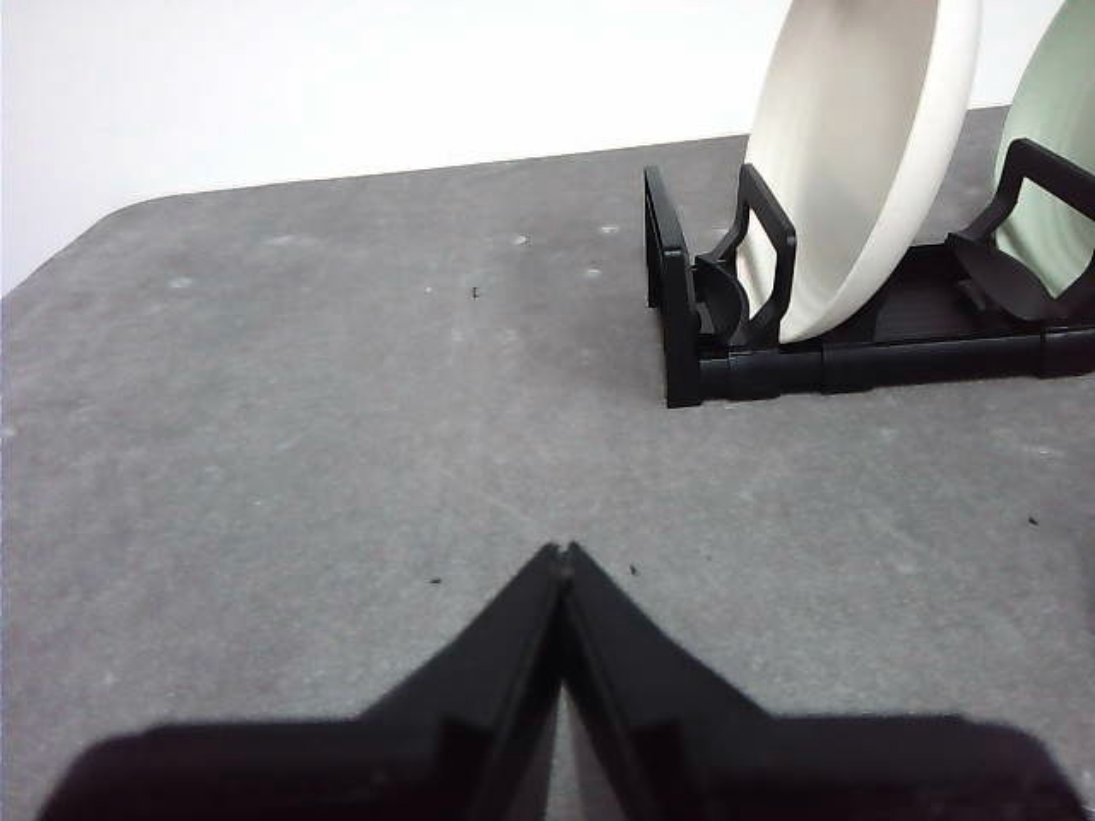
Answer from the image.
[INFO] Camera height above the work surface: 8.2 inches
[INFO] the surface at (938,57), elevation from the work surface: 5.8 inches
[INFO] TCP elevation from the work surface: 4.5 inches
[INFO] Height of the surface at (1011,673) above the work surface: 0.0 inches
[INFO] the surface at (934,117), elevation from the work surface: 5.1 inches
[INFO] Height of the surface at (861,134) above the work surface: 3.7 inches
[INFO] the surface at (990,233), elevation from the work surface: 1.1 inches
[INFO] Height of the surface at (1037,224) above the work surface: 1.2 inches
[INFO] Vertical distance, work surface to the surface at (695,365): 0.7 inches
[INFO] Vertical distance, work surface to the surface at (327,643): 0.0 inches
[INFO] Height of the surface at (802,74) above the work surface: 4.3 inches
